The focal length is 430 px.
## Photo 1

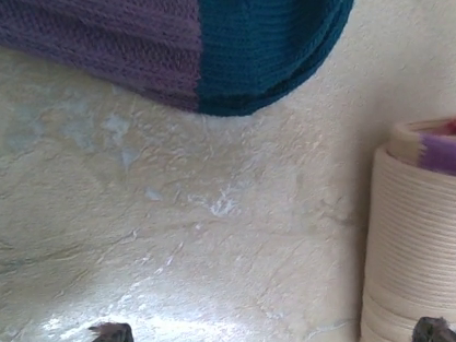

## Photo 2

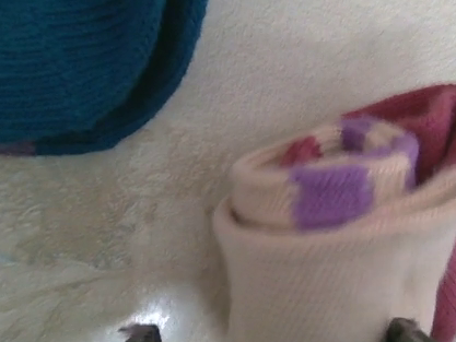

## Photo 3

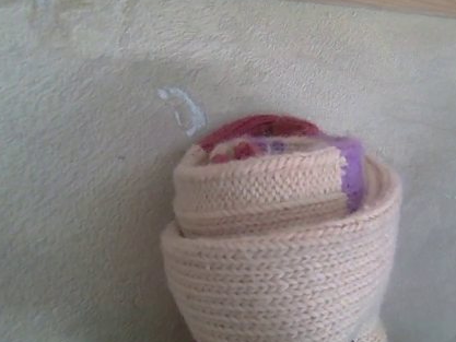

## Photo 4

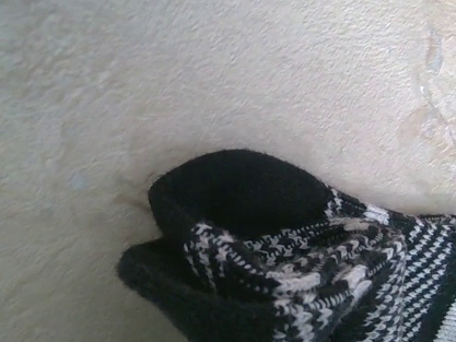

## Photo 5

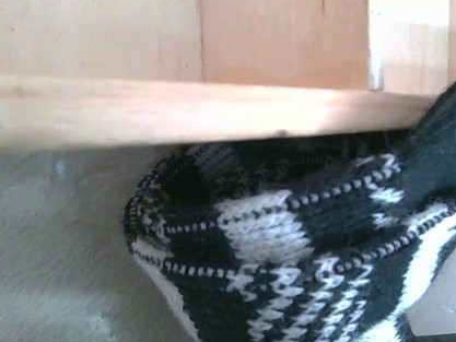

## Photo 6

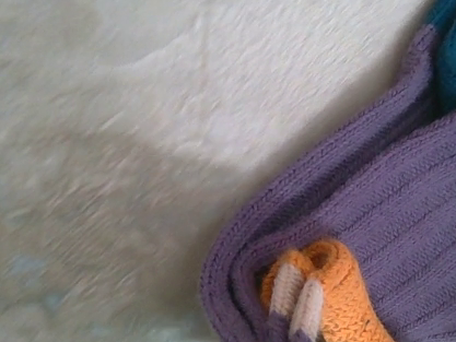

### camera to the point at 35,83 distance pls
7.3 cm

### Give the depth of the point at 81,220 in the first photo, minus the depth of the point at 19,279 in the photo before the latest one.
2.8 cm

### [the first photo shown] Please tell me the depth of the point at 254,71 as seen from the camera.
10.2 cm

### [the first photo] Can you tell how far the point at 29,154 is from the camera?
10.6 cm

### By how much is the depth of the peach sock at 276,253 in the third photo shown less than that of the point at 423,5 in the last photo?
3.7 cm

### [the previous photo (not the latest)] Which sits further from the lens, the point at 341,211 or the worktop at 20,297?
the worktop at 20,297

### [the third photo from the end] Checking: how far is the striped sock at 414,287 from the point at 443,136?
5.6 cm

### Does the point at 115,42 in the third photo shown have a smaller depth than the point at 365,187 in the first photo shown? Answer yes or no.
yes

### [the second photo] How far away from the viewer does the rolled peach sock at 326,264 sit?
7.4 cm

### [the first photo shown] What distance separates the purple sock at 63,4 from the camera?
9.3 cm

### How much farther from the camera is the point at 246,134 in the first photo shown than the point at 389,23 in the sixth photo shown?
3.0 cm

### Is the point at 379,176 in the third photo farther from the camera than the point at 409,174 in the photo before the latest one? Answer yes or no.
yes

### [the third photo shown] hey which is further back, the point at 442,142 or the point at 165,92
the point at 442,142

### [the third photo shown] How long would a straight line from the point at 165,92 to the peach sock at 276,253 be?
6.5 cm

